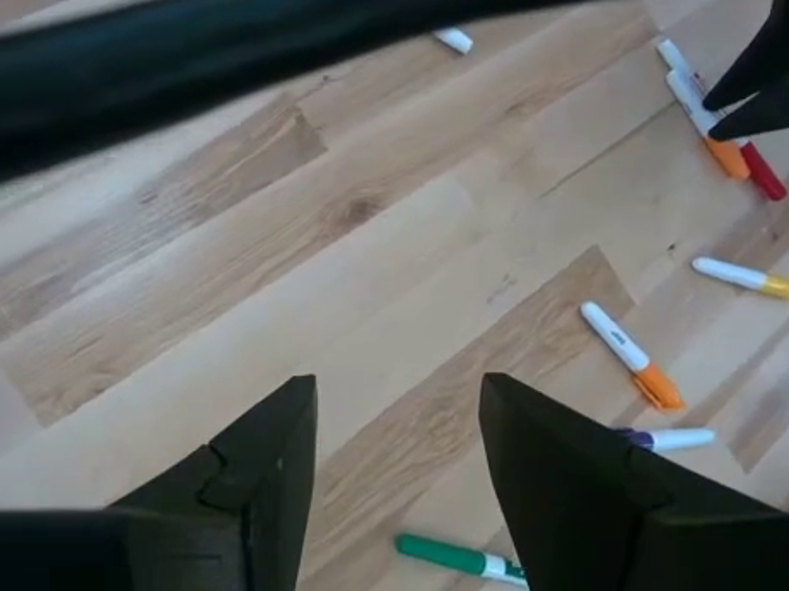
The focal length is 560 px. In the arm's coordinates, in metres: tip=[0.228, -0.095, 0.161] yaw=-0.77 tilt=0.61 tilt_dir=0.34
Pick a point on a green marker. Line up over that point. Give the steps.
Green marker: pixel (489, 566)
Where the gripper would land: (273, 410)
Offset right in the image ≈ 0.111 m
Offset up in the image ≈ -0.079 m
Image right, in the arm's axes = (cos(yaw), sin(yaw)) = (cos(-0.77), sin(-0.77)) = (0.718, -0.696)
Image up, in the arm's axes = (-sin(yaw), cos(yaw)) = (0.696, 0.718)
Move = offset right * image right + offset up * image up = 0.111 * (0.718, -0.696) + (-0.079) * (0.696, 0.718) = (0.025, -0.134) m
New position = tip + move = (0.228, -0.095) + (0.025, -0.134) = (0.253, -0.229) m
Length of the move = sqrt(0.025^2 + (-0.134)^2) = 0.136 m
Lined up before moving (within 0.02 m)? 0.136 >= 0.02, so no
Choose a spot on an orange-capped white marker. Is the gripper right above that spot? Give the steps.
Orange-capped white marker: pixel (654, 385)
Where the gripper would land: (273, 410)
Offset right in the image ≈ 0.224 m
Offset up in the image ≈ 0.014 m
Image right, in the arm's axes = (cos(yaw), sin(yaw)) = (cos(-0.77), sin(-0.77)) = (0.718, -0.696)
Image up, in the arm's axes = (-sin(yaw), cos(yaw)) = (0.696, 0.718)
Move = offset right * image right + offset up * image up = 0.224 * (0.718, -0.696) + 0.014 * (0.696, 0.718) = (0.171, -0.146) m
New position = tip + move = (0.228, -0.095) + (0.171, -0.146) = (0.399, -0.241) m
Length of the move = sqrt(0.171^2 + (-0.146)^2) = 0.225 m
Lined up (within 0.02 m)? 0.225 >= 0.02, so no
